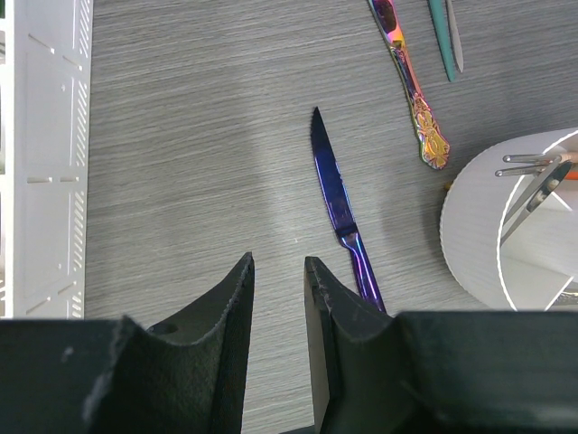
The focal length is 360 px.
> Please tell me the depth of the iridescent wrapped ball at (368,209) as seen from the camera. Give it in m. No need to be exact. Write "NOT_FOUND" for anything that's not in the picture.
NOT_FOUND
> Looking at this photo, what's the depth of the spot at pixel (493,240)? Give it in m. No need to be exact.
0.22
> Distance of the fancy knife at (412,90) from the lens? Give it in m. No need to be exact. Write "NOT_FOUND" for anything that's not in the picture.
0.29
